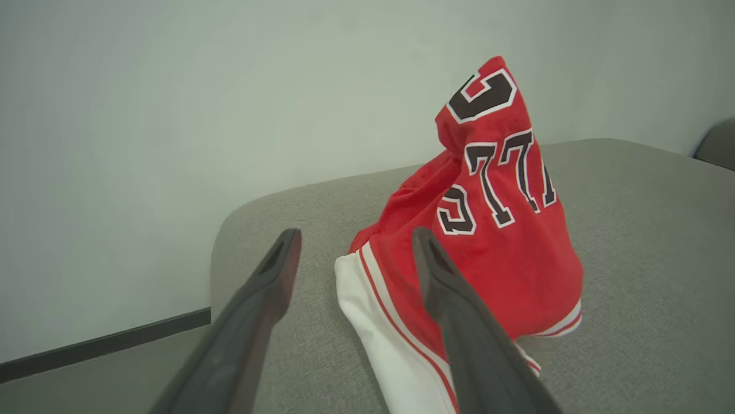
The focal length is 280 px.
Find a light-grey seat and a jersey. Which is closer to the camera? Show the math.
Light-grey seat: pixel (644, 361), depth ≈ 20.5 cm
Jersey: pixel (480, 196), depth ≈ 16.7 cm
Depths: 16.7 < 20.5
Closer to the camera: jersey
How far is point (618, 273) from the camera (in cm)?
28.2
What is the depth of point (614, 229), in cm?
34.3
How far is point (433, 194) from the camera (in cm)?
20.2
